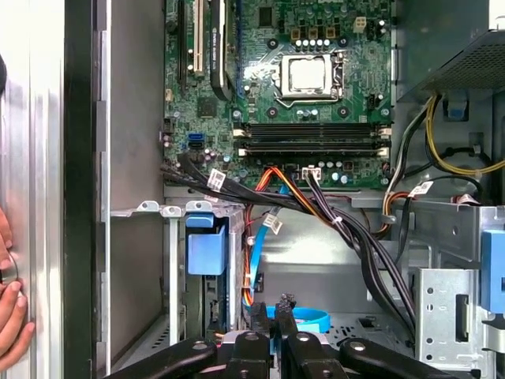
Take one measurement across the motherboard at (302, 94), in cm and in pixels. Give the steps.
Physical size ≈ 24.1 cm
Opposite edges: (165, 94), (390, 94)
Apparent size = 390 - 165 = 225 px
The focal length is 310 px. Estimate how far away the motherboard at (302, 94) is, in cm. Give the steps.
Depth = focal length × physical size / apparent size = 310 × 24.1 / 225 = 33.2 cm
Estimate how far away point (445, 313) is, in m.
0.18
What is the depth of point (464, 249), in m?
0.20
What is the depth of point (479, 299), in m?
0.18
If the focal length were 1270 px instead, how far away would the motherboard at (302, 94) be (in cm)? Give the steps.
Depth = focal length × physical size / apparent size = 1270 × 24.1 / 225 = 136.0 cm
